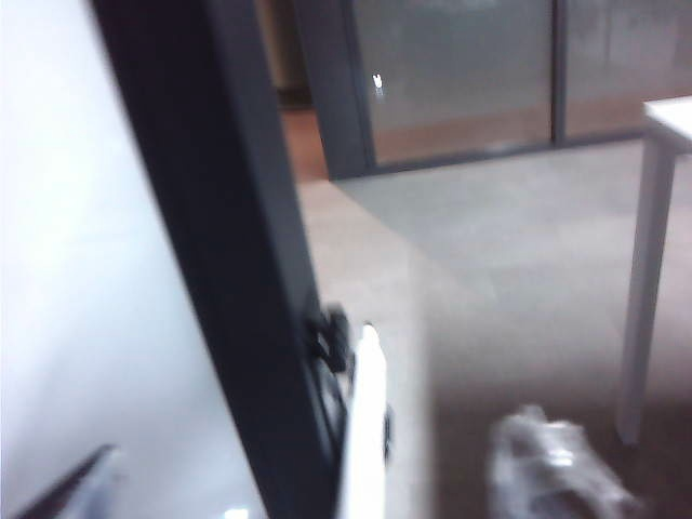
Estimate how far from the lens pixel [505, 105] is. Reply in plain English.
Measured from the camera, pixel [505, 105] is 2.57 m away.
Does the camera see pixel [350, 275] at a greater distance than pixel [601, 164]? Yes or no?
No.
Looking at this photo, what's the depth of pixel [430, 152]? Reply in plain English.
The scene depth at pixel [430, 152] is 2.69 m.
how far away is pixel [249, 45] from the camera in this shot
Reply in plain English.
The scene depth at pixel [249, 45] is 0.13 m.
